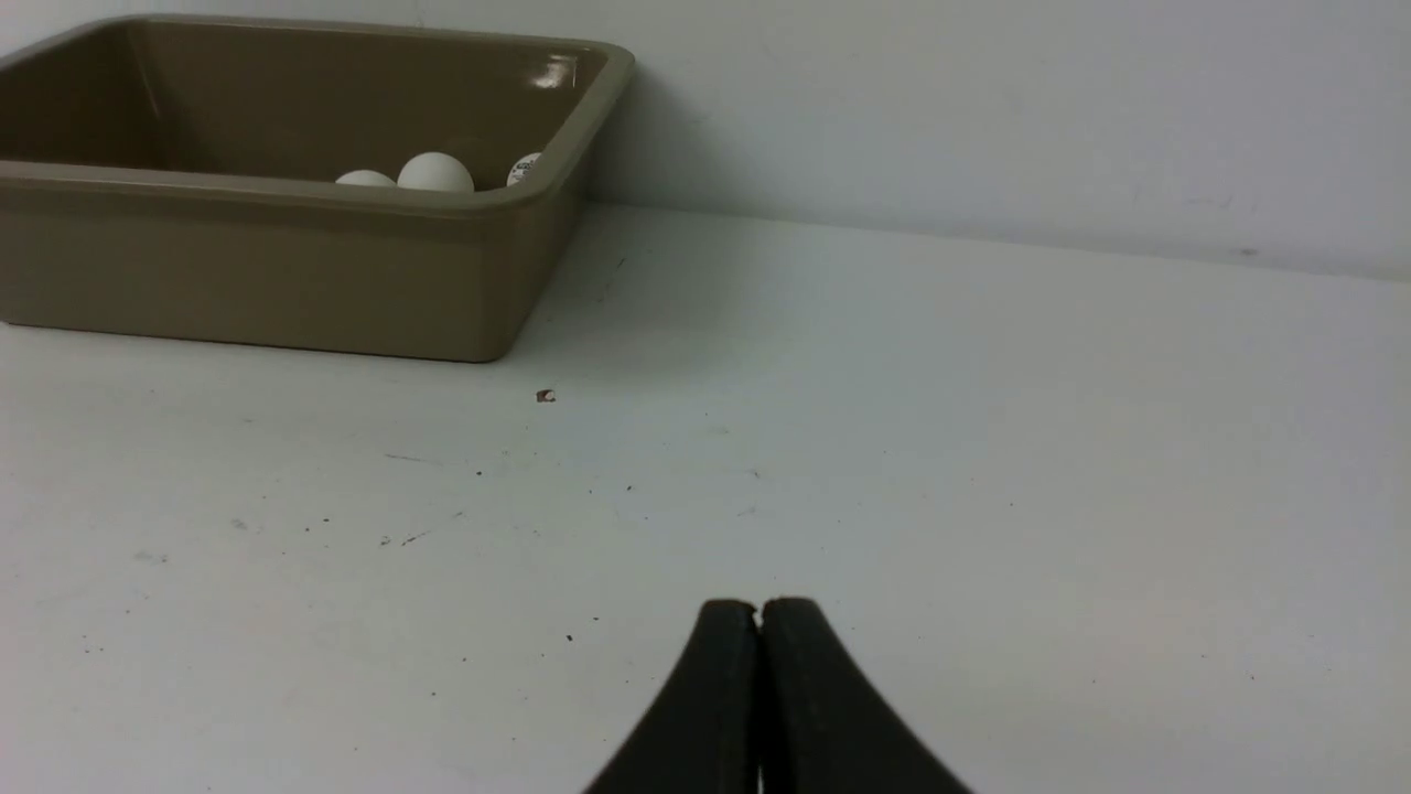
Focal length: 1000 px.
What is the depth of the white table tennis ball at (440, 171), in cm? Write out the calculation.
True span: about 3.4 cm
Endpoints: (401, 169), (469, 173)
Span in pixels = sqrt((469 - 401)^2 + (173 - 169)^2) = 68 px
Distance = focal length * true span / span in pixels = 1000 * 3.4 / 68 = 50.0 cm
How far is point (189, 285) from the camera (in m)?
0.428
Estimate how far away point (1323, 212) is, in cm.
54.4
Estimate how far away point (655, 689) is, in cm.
30.5
